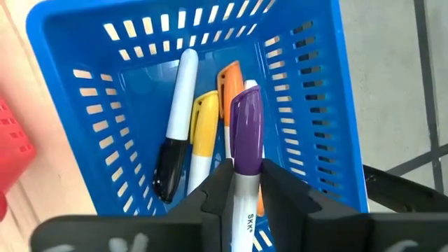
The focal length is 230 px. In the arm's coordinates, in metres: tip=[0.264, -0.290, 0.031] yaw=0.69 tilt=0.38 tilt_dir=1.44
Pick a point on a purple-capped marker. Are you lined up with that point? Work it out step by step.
Purple-capped marker: pixel (244, 133)
Where the gripper would land: (246, 165)
Offset right in the image ≈ -0.005 m
Offset up in the image ≈ 0.017 m
Image right, in the arm's axes = (cos(yaw), sin(yaw)) = (cos(0.69), sin(0.69)) = (0.771, 0.637)
Image up, in the arm's axes = (-sin(yaw), cos(yaw)) = (-0.637, 0.771)
Move = offset right × image right + offset up × image up = -0.005 × (0.771, 0.637) + 0.017 × (-0.637, 0.771) = (-0.015, 0.010) m
New position = tip + move = (0.264, -0.290) + (-0.015, 0.010) = (0.249, -0.280) m
Distance to move = √((-0.015)² + 0.010²) = 0.018 m
Lined up (within 0.02 m)? 0.018 < 0.02, so yes
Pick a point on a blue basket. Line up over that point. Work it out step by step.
Blue basket: pixel (318, 91)
Where the gripper would land: (246, 165)
Offset right in the image ≈ 0.038 m
Offset up in the image ≈ 0.036 m
Image right, in the arm's axes = (cos(yaw), sin(yaw)) = (cos(0.69), sin(0.69)) = (0.771, 0.637)
Image up, in the arm's axes = (-sin(yaw), cos(yaw)) = (-0.637, 0.771)
Move = offset right × image right + offset up × image up = 0.038 × (0.771, 0.637) + 0.036 × (-0.637, 0.771) = (0.006, 0.052) m
New position = tip + move = (0.264, -0.290) + (0.006, 0.052) = (0.270, -0.238) m
Distance to move = √(0.006² + 0.052²) = 0.052 m
Lined up before moving (within 0.02 m)? 0.052 ≥ 0.02, so no
